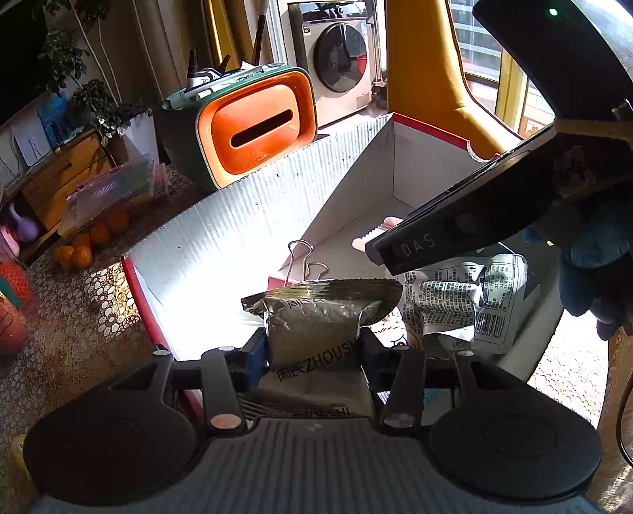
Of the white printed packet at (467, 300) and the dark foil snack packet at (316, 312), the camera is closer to the dark foil snack packet.
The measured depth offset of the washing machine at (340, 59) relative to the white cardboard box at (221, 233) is 1.31 m.
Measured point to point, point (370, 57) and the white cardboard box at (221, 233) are 2.14 m apart.
